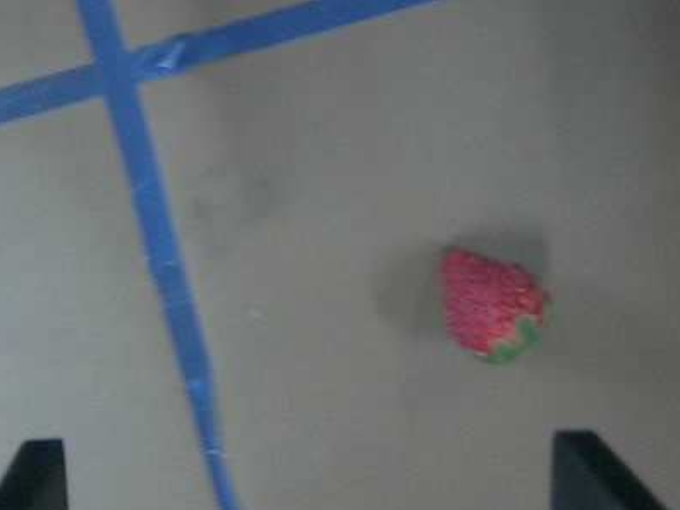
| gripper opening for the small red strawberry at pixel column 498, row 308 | 3.0 cm |
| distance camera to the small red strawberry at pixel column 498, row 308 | 23.5 cm |
